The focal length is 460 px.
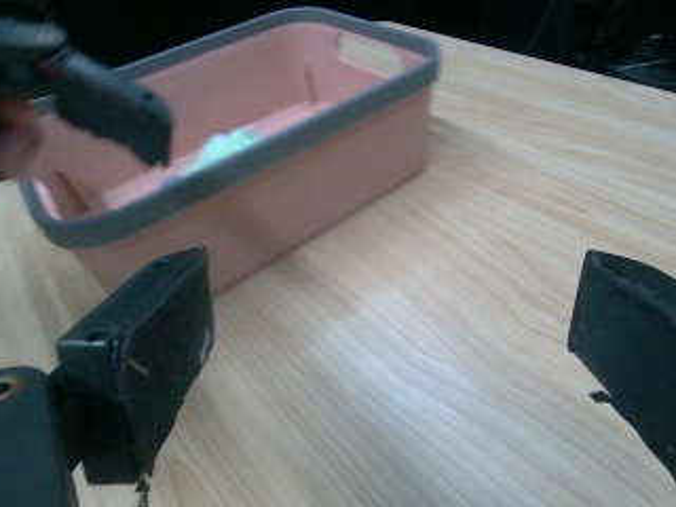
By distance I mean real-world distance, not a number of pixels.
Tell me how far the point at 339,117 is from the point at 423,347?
13.8cm

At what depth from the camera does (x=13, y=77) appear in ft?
0.46

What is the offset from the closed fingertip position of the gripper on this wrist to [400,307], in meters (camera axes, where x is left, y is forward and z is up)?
(-0.025, 0.154, -0.025)

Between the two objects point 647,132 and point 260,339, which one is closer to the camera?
point 260,339

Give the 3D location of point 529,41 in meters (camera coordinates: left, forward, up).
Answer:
(-0.569, 1.348, 0.632)

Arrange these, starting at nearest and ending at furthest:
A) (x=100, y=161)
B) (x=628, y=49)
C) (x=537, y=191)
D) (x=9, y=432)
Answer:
1. (x=9, y=432)
2. (x=537, y=191)
3. (x=100, y=161)
4. (x=628, y=49)

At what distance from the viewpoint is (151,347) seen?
0.229 feet

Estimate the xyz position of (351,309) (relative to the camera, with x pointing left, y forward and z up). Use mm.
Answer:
(-8, 269, -33)

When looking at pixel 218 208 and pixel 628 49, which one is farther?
pixel 628 49

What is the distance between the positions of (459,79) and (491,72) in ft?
0.11

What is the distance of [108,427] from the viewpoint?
0.211 ft

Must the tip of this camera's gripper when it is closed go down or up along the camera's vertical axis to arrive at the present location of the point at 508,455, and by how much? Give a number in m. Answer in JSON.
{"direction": "down", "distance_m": 0.082}

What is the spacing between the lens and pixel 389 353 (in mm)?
244

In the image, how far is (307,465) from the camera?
0.683ft

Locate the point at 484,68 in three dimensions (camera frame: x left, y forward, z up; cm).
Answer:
(-15.4, 47.6, 19.4)

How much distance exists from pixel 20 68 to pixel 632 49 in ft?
6.81

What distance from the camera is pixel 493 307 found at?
257mm

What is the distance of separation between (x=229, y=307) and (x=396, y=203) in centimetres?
13.9

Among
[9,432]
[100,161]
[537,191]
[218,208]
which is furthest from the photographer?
[100,161]

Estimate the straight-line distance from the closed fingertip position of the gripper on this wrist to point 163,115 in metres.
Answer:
0.09

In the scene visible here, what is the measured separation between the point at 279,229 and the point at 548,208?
0.18m

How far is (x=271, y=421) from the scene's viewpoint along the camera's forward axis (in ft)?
0.74

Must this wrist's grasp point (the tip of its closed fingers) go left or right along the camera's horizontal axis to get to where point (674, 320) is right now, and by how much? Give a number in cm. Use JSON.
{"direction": "right", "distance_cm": 3.9}

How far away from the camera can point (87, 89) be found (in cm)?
14.3

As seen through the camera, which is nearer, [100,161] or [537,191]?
[537,191]

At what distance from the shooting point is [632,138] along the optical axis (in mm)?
353

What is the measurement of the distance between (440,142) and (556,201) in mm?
113
